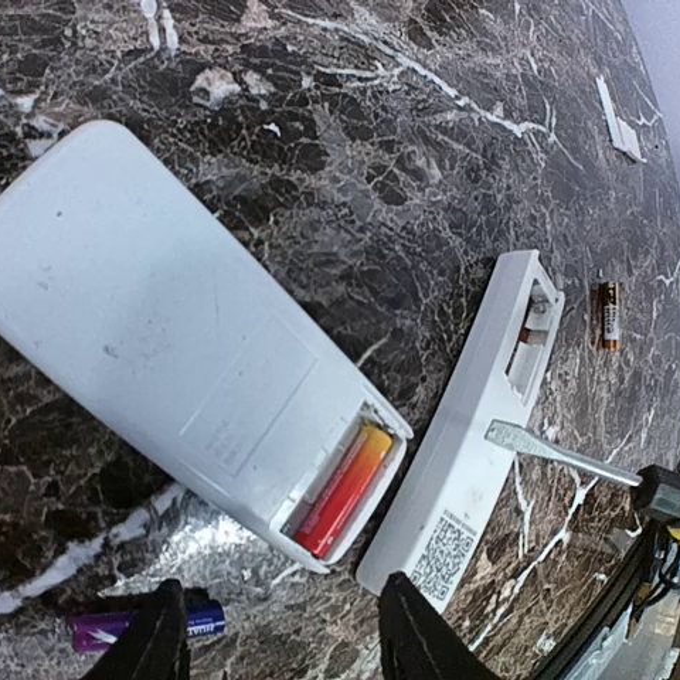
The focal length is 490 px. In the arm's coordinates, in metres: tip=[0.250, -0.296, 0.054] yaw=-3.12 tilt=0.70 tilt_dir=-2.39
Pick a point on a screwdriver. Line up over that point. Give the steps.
Screwdriver: pixel (659, 489)
Going straight down, the gripper lands at: (205, 538)
Offset right in the image ~ 0.080 m
Offset up in the image ~ 0.015 m
Image right, in the arm's axes = (cos(yaw), sin(yaw)) = (cos(-3.12), sin(-3.12)) = (-1.000, -0.022)
Image up, in the arm's axes = (-sin(yaw), cos(yaw)) = (0.022, -1.000)
Move = offset right * image right + offset up * image up = 0.080 * (-1.000, -0.022) + 0.015 * (0.022, -1.000) = (-0.080, -0.017) m
Target = tip + move = (0.250, -0.296) + (-0.080, -0.017) = (0.170, -0.313) m
Length of the move = sqrt((-0.080)**2 + (-0.017)**2) = 0.082 m
Lined up already (within 0.02 m)? 0.082 >= 0.02, so no
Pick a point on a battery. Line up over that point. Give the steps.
Battery: pixel (357, 471)
Going straight down, the gripper lands at: (205, 538)
Offset right in the image ~ 0.045 m
Offset up in the image ~ 0.016 m
Image right, in the arm's axes = (cos(yaw), sin(yaw)) = (cos(-3.12), sin(-3.12)) = (-1.000, -0.022)
Image up, in the arm's axes = (-sin(yaw), cos(yaw)) = (0.022, -1.000)
Move = offset right * image right + offset up * image up = 0.045 * (-1.000, -0.022) + 0.016 * (0.022, -1.000) = (-0.045, -0.017) m
Target = tip + move = (0.250, -0.296) + (-0.045, -0.017) = (0.205, -0.313) m
Length of the move = sqrt((-0.045)**2 + (-0.017)**2) = 0.048 m
Lined up already (within 0.02 m)? 0.048 >= 0.02, so no
